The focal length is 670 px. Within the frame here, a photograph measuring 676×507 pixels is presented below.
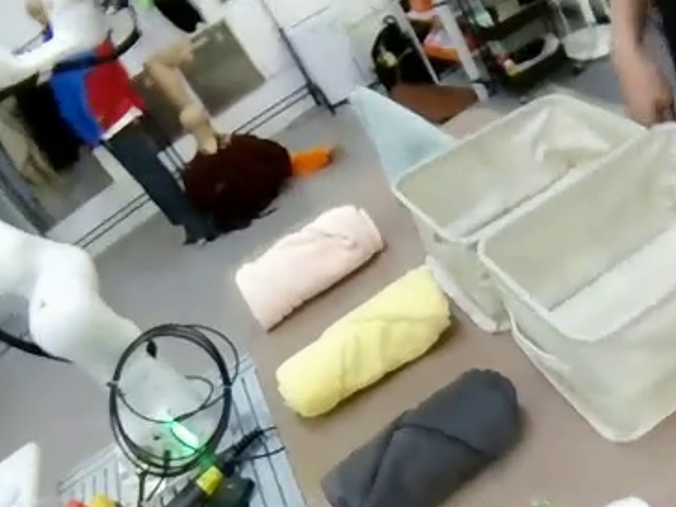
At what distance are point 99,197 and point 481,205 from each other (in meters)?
3.954

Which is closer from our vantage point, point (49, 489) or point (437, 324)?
point (437, 324)

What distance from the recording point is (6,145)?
4.056 m

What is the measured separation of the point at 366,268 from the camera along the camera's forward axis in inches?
40.07

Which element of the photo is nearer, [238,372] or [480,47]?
[238,372]

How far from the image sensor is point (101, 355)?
0.986 m

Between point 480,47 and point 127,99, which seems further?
point 127,99

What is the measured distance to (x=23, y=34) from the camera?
12.563ft

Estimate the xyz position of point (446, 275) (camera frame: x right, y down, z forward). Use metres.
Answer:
(0.143, 0.028, 0.880)

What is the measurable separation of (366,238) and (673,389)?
550 millimetres

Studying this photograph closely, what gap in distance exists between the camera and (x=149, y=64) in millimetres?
3767

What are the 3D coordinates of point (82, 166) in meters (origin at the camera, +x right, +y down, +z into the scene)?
(-1.716, -0.615, 4.305)

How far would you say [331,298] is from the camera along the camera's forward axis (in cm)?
100.8

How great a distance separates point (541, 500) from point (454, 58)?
317.3 cm

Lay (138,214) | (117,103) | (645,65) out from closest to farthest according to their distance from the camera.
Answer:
(645,65) < (117,103) < (138,214)

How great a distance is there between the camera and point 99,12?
1081 mm

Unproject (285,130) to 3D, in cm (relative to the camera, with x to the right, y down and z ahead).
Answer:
(-36.8, -85.7, 463.3)

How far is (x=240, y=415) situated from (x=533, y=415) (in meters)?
0.609

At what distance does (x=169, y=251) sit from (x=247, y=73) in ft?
4.445

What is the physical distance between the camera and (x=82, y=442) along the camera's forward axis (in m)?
2.815

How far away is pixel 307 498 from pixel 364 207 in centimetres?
59.0

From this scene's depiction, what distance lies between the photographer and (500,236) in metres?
0.691

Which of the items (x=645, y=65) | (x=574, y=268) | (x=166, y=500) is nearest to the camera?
(x=574, y=268)
